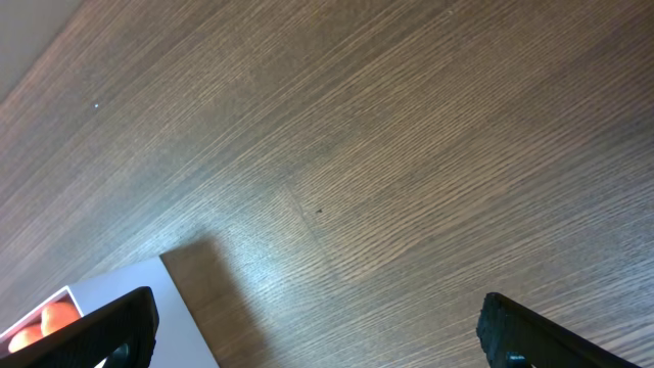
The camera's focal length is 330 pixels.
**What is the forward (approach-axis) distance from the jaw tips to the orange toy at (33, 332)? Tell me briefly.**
128 mm forward.

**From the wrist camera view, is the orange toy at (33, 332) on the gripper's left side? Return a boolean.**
True

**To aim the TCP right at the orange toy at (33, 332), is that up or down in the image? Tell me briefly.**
Down, in its own frame.

